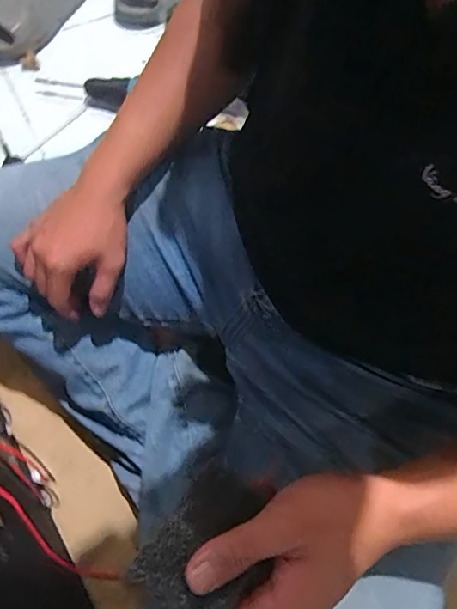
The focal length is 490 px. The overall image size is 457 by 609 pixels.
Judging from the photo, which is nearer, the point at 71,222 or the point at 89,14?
the point at 71,222

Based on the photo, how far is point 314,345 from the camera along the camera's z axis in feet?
1.362

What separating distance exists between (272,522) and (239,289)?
0.221 metres

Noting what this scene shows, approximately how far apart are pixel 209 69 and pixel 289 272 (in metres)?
0.213

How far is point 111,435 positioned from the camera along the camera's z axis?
0.590 m

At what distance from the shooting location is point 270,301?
0.413 m

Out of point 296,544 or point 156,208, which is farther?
point 156,208

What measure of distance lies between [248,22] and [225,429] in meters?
0.391

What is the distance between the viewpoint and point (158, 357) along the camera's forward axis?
583mm

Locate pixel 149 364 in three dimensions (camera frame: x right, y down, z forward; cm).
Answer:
(-9.3, 7.1, 57.8)

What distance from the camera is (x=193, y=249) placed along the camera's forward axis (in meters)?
0.488

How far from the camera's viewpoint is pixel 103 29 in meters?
1.084

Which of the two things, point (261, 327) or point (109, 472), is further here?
point (109, 472)

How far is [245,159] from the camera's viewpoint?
0.449m

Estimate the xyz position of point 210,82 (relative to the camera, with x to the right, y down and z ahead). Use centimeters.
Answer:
(-1.8, -21.5, 46.5)

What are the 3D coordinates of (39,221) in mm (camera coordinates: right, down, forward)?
(-191, -84, 484)

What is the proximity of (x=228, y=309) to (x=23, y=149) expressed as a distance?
0.571m

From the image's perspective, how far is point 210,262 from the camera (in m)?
0.477

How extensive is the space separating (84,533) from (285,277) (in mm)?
411

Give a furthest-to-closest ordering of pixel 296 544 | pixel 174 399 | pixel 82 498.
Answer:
pixel 82 498, pixel 174 399, pixel 296 544

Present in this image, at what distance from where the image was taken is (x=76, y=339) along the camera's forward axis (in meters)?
0.554

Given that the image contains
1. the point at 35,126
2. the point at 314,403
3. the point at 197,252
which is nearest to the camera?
the point at 314,403

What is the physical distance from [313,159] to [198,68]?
0.144 m
